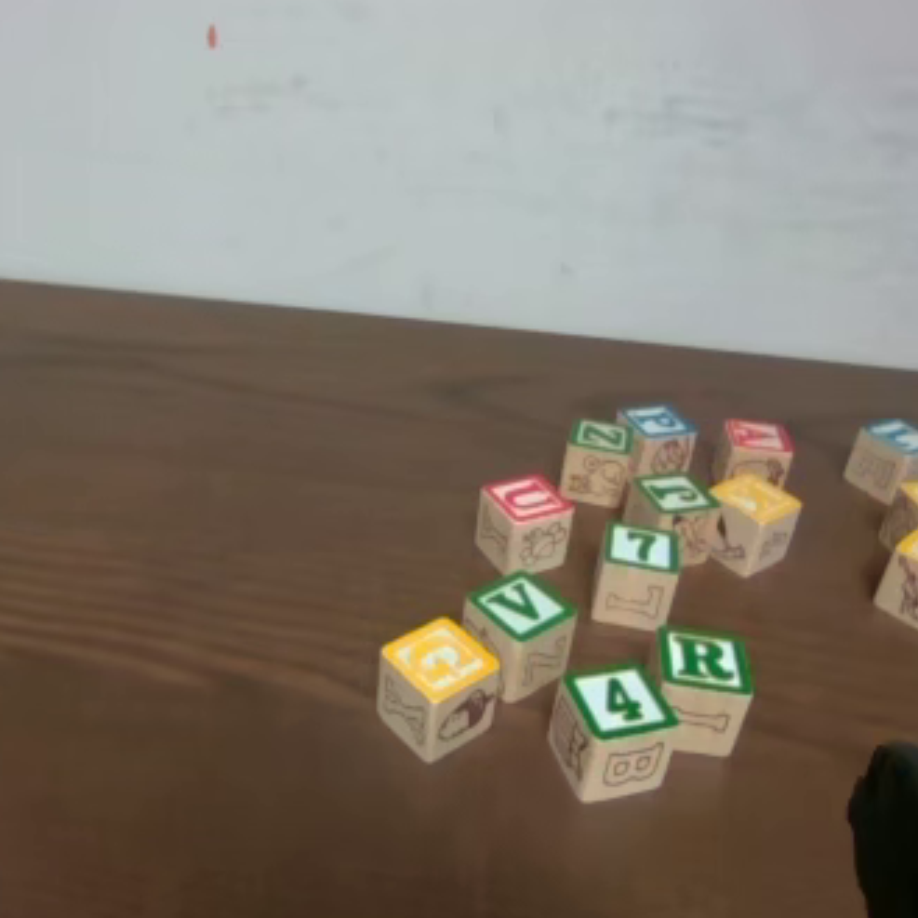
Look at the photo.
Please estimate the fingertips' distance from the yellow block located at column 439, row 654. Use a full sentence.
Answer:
Distance from the claw tips to the yellow block located at column 439, row 654 is estimated at 20.9 cm.
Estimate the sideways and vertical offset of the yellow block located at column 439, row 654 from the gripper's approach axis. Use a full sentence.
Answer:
In the tool frame, pointing the fingers straight at the yellow block located at column 439, row 654 calls for a shift of 1.0 cm right and 11.4 cm down.
